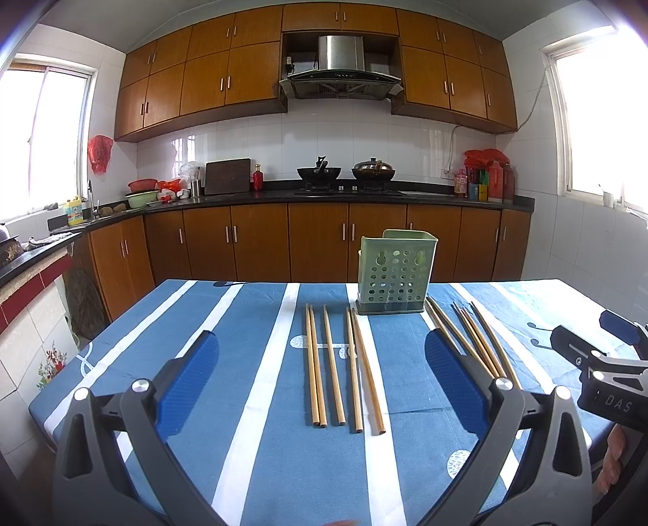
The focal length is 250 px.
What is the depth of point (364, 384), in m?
0.279
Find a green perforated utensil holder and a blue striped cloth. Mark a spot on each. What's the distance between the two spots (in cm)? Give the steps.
Green perforated utensil holder: pixel (395, 265), depth ≈ 40.9 cm
Blue striped cloth: pixel (248, 444), depth ≈ 19.0 cm
Offset across the image ≈ 26.2 cm
Depth offset = 40.9 − 19.0 = 21.9 cm
Distance = √(offset across the image² + depth offset²) = √(26.2² + 21.9²) = 34.1 cm
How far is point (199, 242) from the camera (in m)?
1.576
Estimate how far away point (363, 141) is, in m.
1.885
